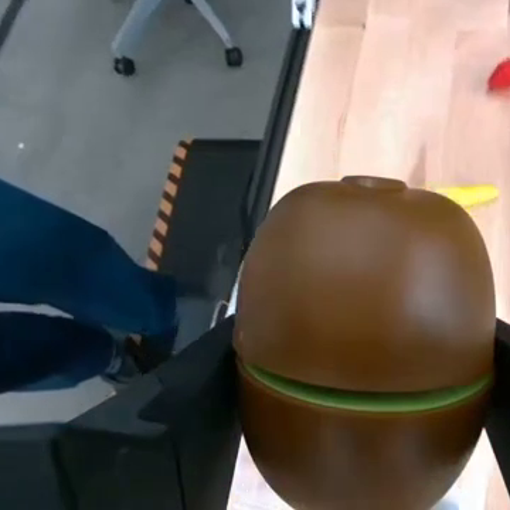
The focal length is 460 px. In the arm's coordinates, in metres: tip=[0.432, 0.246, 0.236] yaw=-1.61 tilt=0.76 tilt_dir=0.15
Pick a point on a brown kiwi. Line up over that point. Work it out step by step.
Brown kiwi: at (361, 340)
Spot straight below the gripper: (365, 333)
Gap right in the picture: about 0.002 m
Gap up in the picture: about -0.010 m
Picture right, in the arm's axes = (cos(yaw), sin(yaw)) = (cos(-1.61), sin(-1.61)) = (-0.039, -0.999)
Picture up, in the arm's axes = (-sin(yaw), cos(yaw)) = (0.999, -0.039)
Move = gap right * picture right + gap up * picture up = 0.002 * (-0.039, -0.999) + (-0.010) * (0.999, -0.039) = (-0.010, -0.002) m
Target = tip + move = (0.432, 0.246) + (-0.010, -0.002) = (0.422, 0.244) m
Distance to move = sqrt((-0.010)^2 + (-0.002)^2) = 0.010 m
Lined up before moving (within 0.02 m)? 0.010 < 0.02, so yes
